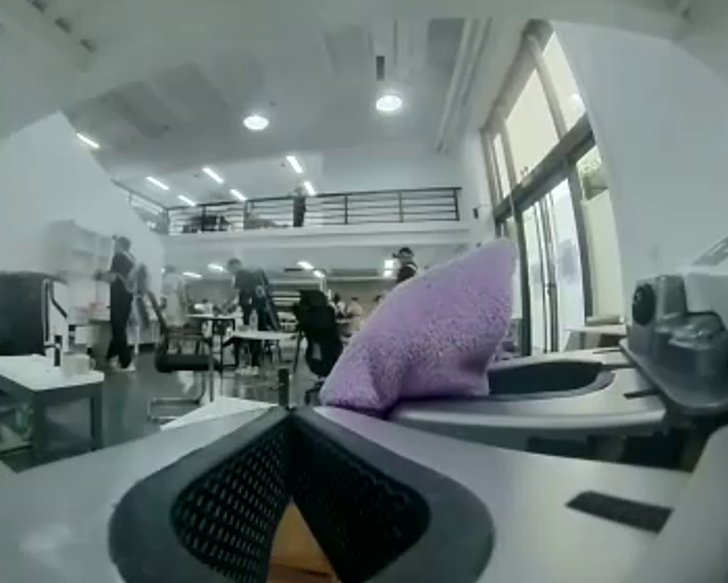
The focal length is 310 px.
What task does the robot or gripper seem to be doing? It seems to be handling a soft, fuzzy purple item, perhaps picking it up or putting it down.
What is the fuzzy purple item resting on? A grey and black surface
Work out how far the surface at x=38, y=59 is from the surface at x=429, y=355. (in m) No need to be exact. 2.9 m
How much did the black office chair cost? Can't tell from the photo
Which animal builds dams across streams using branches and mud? Beavers build dams from branches and mud.
Say whether the surface at x=537, y=55 sits closer to the lens than the spot at x=433, y=334 does. (Y/N) N
